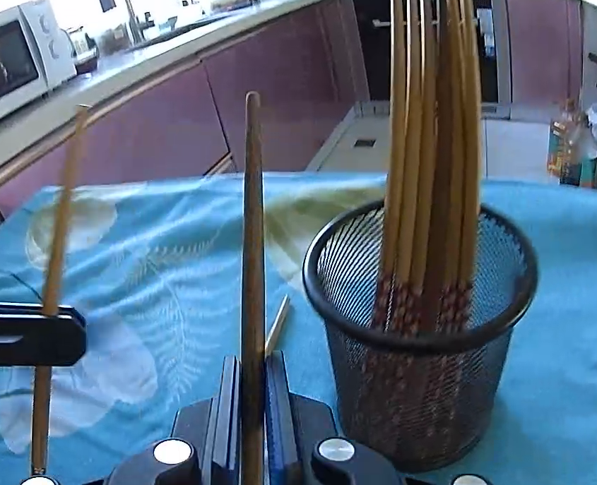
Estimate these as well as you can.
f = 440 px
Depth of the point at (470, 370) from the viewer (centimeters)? It's 13.5 cm away.
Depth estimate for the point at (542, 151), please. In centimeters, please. I'd say 186.0 cm.
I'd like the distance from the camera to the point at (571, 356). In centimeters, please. The depth is 20.6 cm.
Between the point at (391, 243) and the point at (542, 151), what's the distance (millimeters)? Somewhere around 2092 mm.
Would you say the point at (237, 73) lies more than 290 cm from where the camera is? No.
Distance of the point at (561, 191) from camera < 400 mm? Yes.
